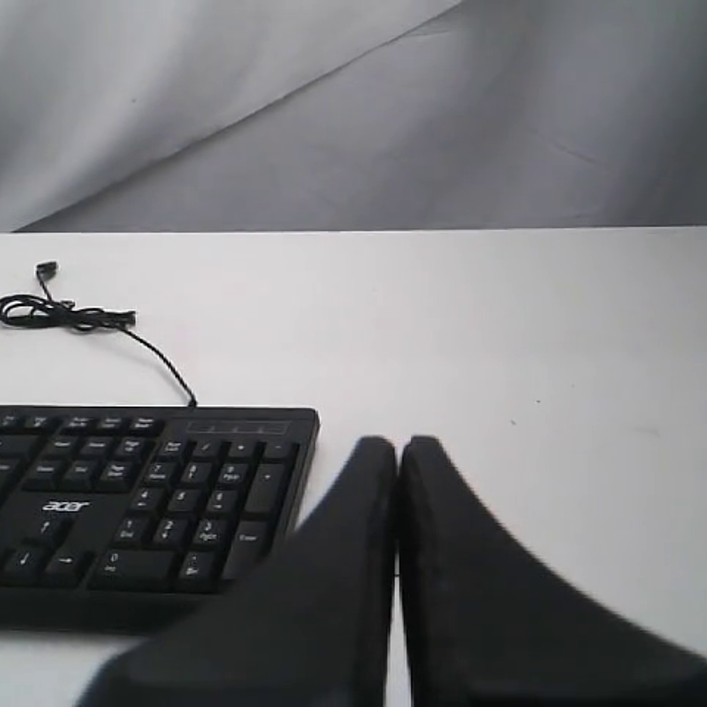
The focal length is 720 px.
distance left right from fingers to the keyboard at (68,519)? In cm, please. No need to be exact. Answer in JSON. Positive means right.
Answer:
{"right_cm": -15}
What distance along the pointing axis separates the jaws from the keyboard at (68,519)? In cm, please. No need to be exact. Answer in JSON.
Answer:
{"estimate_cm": 20}
